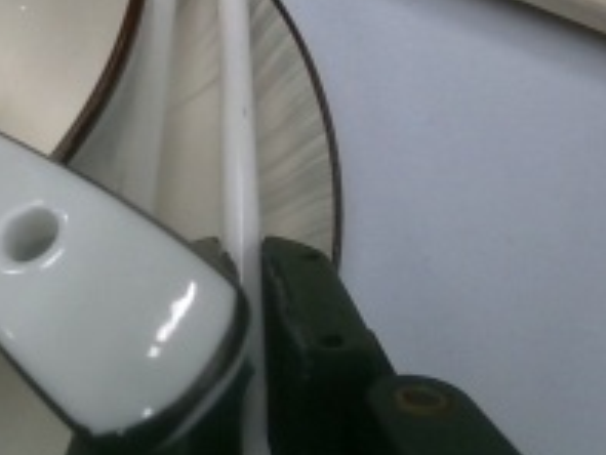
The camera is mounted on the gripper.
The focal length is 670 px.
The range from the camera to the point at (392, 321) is 150 millimeters.
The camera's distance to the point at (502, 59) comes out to 182 millimeters.
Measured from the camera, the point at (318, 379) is 76 millimeters away.
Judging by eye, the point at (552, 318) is 158 millimeters from the camera.
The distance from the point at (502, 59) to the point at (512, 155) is 27 millimeters.
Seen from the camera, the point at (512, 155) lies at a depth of 172 millimeters.
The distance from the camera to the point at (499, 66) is 181 millimeters.
